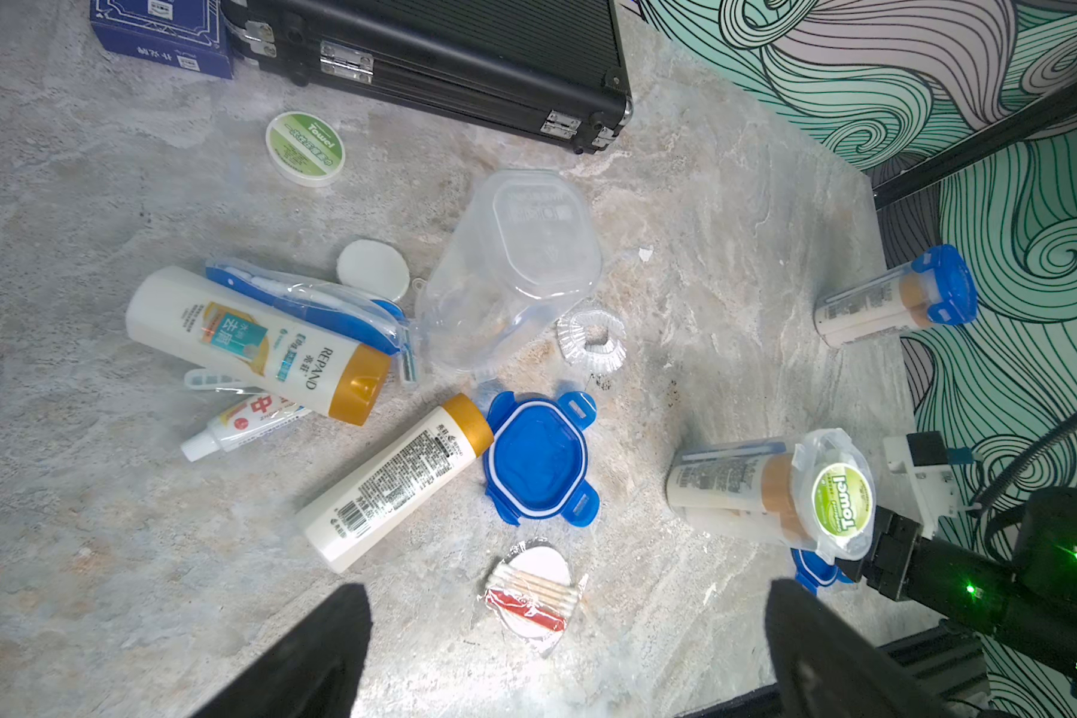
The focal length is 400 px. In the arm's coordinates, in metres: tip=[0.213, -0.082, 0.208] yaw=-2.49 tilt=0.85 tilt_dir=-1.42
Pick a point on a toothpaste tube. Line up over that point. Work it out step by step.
Toothpaste tube: at (265, 412)
Going straight down, the gripper lands at: (419, 519)
Offset right in the image ~ -0.092 m
Offset up in the image ~ 0.060 m
Image right, in the arm's axes = (cos(yaw), sin(yaw)) = (cos(-2.49), sin(-2.49)) = (-0.795, -0.606)
Image up, in the arm's axes = (-sin(yaw), cos(yaw)) = (0.606, -0.795)
Move = offset right * image right + offset up * image up = -0.092 * (-0.795, -0.606) + 0.060 * (0.606, -0.795) = (0.109, 0.008) m
Target = tip + move = (0.213, -0.082) + (0.109, 0.008) = (0.322, -0.074) m
Length of the move = sqrt(0.109**2 + 0.008**2) = 0.109 m
Lined up before the move (within 0.02 m)? 0.109 >= 0.02, so no
